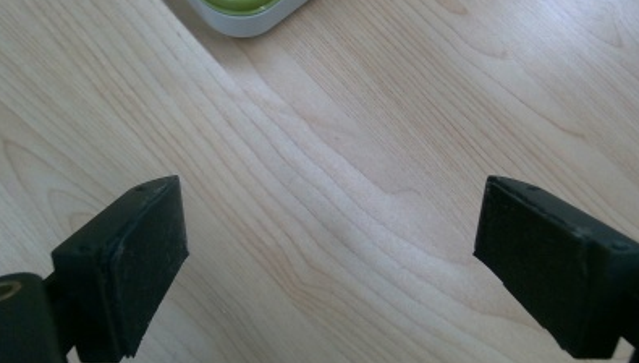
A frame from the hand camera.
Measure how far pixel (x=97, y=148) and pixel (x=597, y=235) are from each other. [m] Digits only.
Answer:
0.187
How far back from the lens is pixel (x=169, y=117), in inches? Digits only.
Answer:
6.7
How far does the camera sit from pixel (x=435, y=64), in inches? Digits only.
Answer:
7.7
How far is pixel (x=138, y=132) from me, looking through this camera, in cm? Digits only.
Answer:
16.8
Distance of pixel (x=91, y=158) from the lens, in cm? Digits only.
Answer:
16.4
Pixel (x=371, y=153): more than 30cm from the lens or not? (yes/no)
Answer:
no
